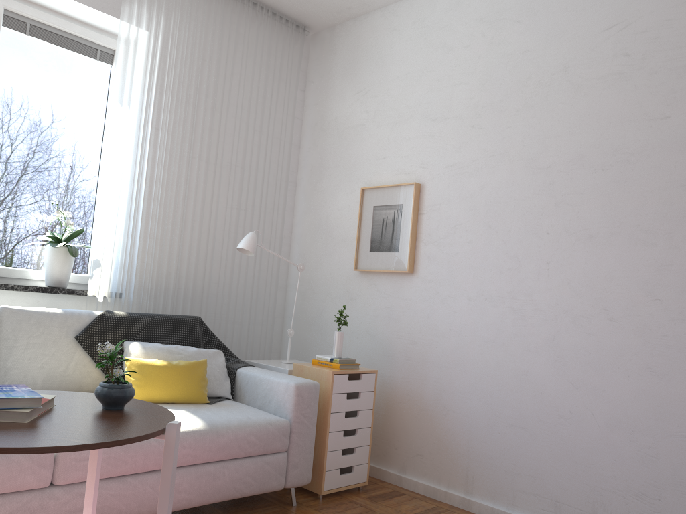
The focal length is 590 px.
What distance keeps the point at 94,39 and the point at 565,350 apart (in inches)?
121

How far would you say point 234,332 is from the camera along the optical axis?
382 cm

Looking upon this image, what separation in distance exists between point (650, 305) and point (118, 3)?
3.12 metres

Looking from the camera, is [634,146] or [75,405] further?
[634,146]

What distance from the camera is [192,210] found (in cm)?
355

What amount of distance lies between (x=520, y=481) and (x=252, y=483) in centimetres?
127

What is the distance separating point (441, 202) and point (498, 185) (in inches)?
14.1

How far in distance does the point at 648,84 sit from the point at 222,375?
2.42 meters

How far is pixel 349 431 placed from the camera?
10.8 ft

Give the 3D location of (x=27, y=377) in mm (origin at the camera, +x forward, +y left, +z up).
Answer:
(2615, 1388, -487)

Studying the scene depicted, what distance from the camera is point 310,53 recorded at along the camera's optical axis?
4.29 meters

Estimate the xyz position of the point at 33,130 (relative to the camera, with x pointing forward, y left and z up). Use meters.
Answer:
(3.23, 1.68, 0.75)

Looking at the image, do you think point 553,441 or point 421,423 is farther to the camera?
point 421,423

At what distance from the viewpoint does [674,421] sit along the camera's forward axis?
95.0 inches

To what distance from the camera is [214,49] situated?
3.65m

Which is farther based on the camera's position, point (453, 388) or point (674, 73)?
point (453, 388)

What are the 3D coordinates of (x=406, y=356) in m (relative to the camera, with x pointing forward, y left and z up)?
(3.40, -0.36, -0.51)

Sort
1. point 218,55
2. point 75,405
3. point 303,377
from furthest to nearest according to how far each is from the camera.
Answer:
1. point 218,55
2. point 303,377
3. point 75,405

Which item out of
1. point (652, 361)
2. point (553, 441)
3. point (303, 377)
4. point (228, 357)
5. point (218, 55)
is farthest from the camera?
point (218, 55)

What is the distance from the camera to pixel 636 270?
2.58m

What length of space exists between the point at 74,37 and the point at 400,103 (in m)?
1.91

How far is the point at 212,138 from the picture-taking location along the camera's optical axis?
12.0ft

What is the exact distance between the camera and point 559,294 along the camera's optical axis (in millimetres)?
2804
